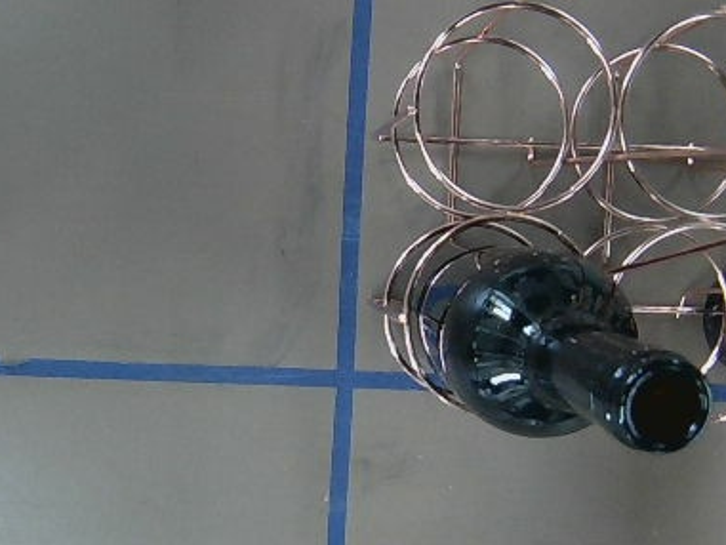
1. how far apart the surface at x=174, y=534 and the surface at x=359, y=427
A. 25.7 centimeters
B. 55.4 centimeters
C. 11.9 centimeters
C
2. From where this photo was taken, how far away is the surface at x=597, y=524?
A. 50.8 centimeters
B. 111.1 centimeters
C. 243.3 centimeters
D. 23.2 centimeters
A
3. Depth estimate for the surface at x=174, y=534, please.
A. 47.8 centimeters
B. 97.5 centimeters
A
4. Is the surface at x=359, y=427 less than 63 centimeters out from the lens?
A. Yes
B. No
A
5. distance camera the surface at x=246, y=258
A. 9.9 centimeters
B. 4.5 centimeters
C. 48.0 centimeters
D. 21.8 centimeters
C
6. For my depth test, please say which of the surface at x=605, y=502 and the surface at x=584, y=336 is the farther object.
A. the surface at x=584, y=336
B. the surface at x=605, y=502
B
